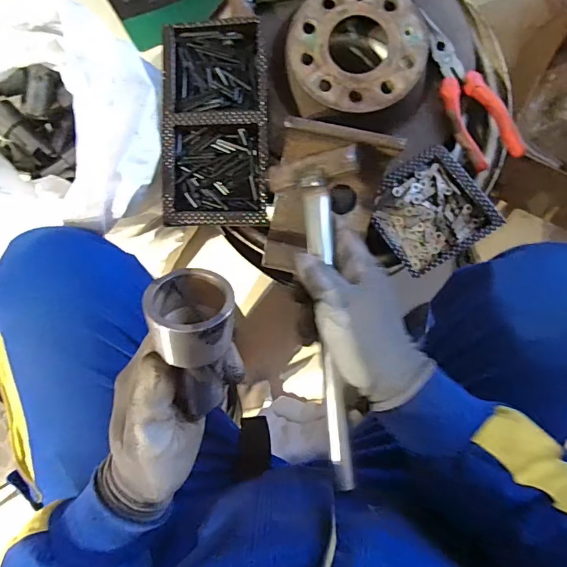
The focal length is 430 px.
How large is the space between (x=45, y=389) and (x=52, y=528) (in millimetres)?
151

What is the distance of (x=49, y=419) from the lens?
412 millimetres

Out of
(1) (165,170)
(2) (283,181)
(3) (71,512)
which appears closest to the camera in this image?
(3) (71,512)

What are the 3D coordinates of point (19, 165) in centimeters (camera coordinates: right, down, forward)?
(-39.7, -17.8, 64.7)

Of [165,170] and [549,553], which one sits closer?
[549,553]

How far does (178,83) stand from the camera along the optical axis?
468mm

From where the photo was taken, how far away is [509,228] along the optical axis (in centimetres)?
83.8

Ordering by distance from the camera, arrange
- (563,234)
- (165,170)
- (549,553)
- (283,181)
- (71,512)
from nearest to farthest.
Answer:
(549,553) → (71,512) → (283,181) → (165,170) → (563,234)

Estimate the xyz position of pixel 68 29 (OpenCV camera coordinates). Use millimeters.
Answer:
(-209, -248, 416)

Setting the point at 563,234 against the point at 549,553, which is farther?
the point at 563,234

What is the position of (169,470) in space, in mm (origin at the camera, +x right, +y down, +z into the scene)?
(-69, 114, 265)

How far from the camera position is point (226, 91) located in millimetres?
467

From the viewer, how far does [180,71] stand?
1.532ft

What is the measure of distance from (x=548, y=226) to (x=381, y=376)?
711mm

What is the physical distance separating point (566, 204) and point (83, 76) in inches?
30.06

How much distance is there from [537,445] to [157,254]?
602 millimetres

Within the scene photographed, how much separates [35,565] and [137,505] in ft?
0.234

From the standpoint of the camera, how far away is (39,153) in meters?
0.644

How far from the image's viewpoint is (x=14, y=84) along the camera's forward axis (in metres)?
0.620

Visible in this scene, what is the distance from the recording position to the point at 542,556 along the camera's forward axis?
26.4 centimetres

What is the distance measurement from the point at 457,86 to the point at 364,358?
0.344 meters

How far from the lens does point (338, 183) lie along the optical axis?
43.5cm

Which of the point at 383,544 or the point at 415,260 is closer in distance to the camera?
the point at 383,544
